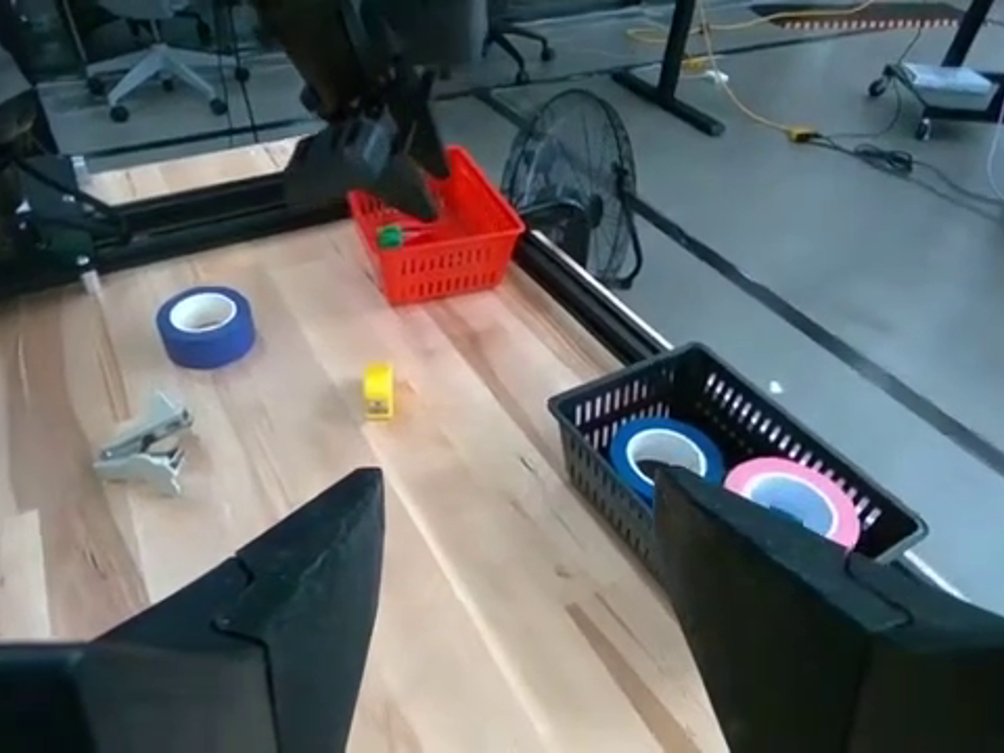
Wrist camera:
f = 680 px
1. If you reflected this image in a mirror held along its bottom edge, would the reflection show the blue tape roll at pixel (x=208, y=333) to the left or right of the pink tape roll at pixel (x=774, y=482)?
left
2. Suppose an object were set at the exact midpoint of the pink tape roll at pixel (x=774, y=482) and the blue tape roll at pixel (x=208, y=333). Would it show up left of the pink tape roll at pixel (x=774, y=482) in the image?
yes
